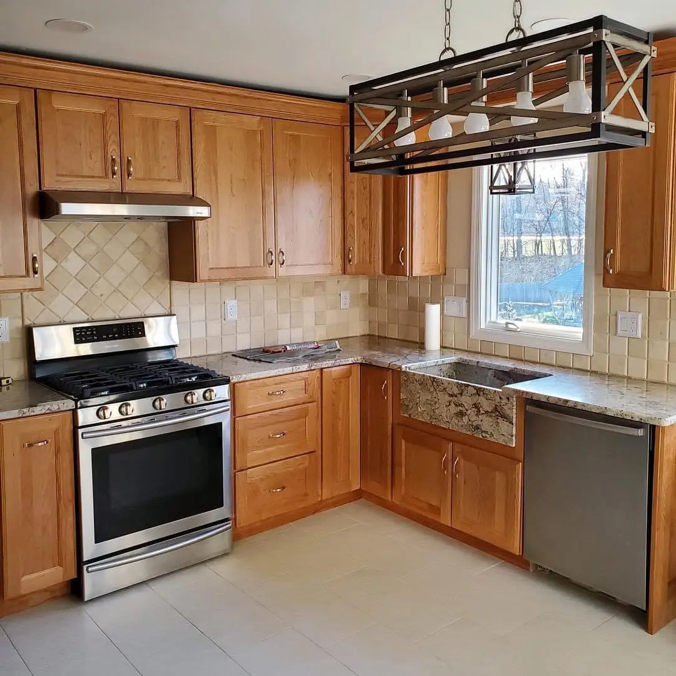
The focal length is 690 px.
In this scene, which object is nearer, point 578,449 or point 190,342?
point 578,449

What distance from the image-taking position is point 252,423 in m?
3.54

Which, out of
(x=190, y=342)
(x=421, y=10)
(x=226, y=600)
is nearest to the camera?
(x=421, y=10)

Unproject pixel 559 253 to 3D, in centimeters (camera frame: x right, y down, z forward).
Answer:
(117, -44, 365)

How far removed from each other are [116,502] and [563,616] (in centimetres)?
196

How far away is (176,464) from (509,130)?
224cm

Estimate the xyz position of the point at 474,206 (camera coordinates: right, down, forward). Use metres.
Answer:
(0.79, -0.76, 4.00)

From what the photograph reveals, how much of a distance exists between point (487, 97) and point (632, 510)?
6.60 ft

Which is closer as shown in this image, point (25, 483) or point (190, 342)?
point (25, 483)

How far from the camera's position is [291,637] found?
107 inches

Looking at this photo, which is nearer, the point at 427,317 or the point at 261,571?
the point at 261,571

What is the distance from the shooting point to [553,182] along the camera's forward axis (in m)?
3.64

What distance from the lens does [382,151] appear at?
6.30ft

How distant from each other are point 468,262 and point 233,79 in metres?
1.66

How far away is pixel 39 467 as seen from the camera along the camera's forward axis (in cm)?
284

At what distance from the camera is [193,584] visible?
3145mm

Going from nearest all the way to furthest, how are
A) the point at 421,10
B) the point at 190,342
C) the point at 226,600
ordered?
the point at 421,10, the point at 226,600, the point at 190,342

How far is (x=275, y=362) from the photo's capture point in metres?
3.72

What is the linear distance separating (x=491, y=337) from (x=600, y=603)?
1.54m

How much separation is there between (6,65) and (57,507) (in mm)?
1863

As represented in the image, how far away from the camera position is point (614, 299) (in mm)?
3350

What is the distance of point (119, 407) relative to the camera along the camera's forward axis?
2977 mm

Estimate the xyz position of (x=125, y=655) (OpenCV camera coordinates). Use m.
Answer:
(-0.80, 1.19, 2.60)
